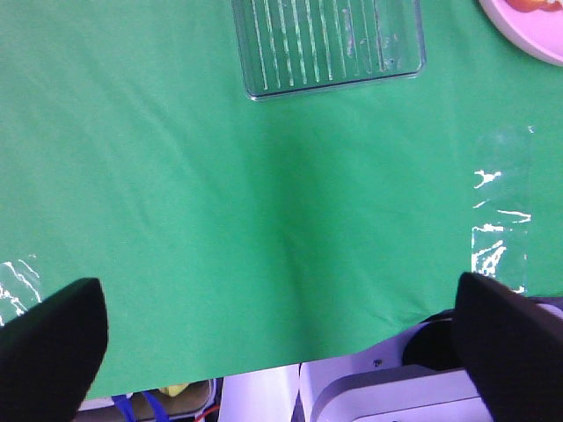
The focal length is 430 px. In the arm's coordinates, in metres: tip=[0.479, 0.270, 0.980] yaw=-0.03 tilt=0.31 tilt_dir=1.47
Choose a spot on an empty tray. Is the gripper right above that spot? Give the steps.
Empty tray: pixel (331, 45)
Where the gripper would land: (266, 213)
Error right in the picture ~ 0.052 m
Error up in the picture ~ 0.142 m
Picture right, in the arm's axes = (cos(yaw), sin(yaw)) = (cos(-0.03), sin(-0.03)) = (1.000, -0.030)
Picture up, in the arm's axes = (-sin(yaw), cos(yaw)) = (0.030, 1.000)
Move = error right * picture right + error up * picture up = 0.052 * (1.000, -0.030) + 0.142 * (0.030, 1.000) = (0.056, 0.140) m
New position = tip + move = (0.479, 0.270) + (0.056, 0.140) = (0.535, 0.410) m
Length of the move = sqrt(0.056**2 + 0.140**2) = 0.151 m
Lined up (within 0.02 m)? 0.151 >= 0.02, so no
